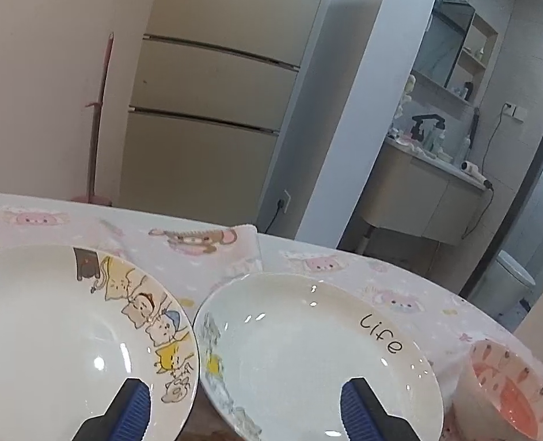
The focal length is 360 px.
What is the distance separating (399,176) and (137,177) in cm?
111.8

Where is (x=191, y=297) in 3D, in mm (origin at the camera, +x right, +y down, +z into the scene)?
(-70, 66, 296)

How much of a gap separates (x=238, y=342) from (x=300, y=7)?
1.134 metres

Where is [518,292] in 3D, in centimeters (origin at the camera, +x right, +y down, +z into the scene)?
(176.9, 40.6, 203.6)

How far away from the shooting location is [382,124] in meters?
1.414

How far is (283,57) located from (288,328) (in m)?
1.038

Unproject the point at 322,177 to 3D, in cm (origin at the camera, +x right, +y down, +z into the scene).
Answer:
(21.3, -18.4, 146.2)

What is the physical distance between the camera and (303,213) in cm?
153.8

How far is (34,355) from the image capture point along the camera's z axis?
7.09 inches

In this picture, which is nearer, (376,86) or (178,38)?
(178,38)

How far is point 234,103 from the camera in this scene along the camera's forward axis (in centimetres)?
113.8

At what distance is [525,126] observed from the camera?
1689mm

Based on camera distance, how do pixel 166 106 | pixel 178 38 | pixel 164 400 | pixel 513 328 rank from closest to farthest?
pixel 164 400 < pixel 178 38 < pixel 166 106 < pixel 513 328

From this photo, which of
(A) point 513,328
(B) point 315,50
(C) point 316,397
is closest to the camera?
(C) point 316,397

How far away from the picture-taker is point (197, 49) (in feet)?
3.334

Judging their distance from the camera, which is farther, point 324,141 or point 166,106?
point 324,141

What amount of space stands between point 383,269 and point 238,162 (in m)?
0.848

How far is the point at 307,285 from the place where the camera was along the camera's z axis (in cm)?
32.9

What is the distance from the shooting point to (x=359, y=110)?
135.8 centimetres

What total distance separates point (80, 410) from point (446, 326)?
1.368ft

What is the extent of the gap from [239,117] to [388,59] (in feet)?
2.188

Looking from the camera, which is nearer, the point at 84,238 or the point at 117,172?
the point at 84,238

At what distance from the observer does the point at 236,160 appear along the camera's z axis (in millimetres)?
1234
